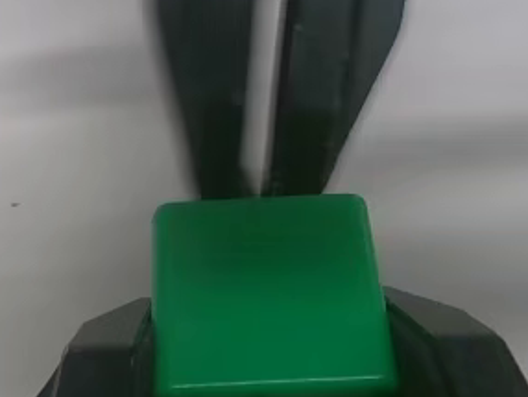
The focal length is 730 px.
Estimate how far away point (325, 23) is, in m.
0.10
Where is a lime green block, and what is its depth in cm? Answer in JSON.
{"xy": [268, 303], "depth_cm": 8.5}
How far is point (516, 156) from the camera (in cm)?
13.8
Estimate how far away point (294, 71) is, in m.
0.10
